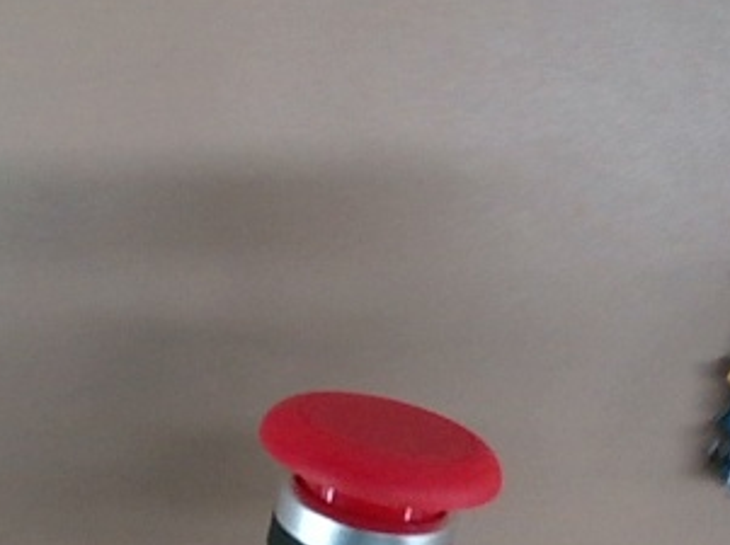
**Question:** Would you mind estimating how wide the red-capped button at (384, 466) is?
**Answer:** 36 mm

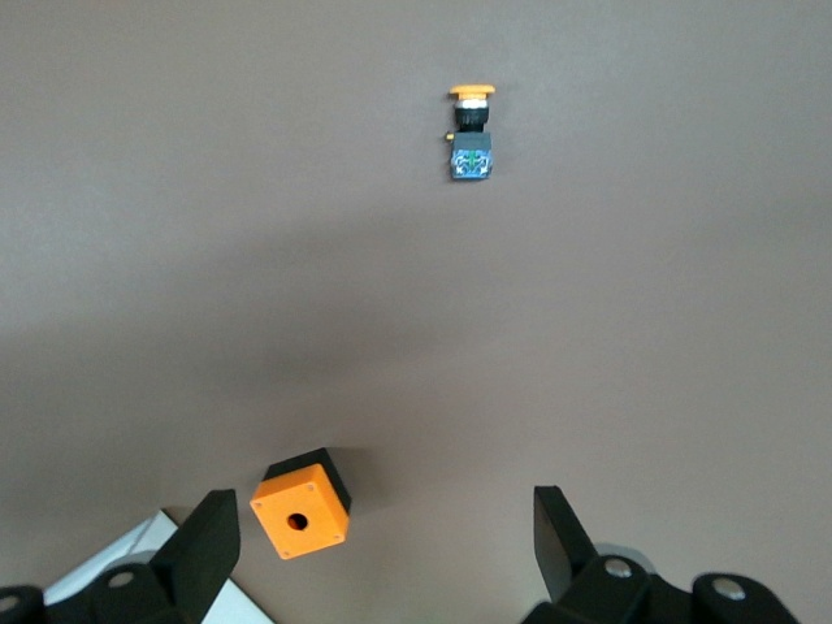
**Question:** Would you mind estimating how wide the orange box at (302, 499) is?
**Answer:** 94 mm

